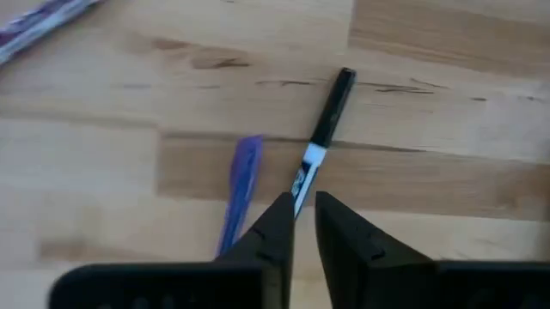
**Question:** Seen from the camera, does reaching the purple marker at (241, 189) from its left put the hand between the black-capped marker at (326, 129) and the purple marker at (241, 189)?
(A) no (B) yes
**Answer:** A

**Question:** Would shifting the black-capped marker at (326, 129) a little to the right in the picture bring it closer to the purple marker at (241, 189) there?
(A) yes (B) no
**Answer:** B

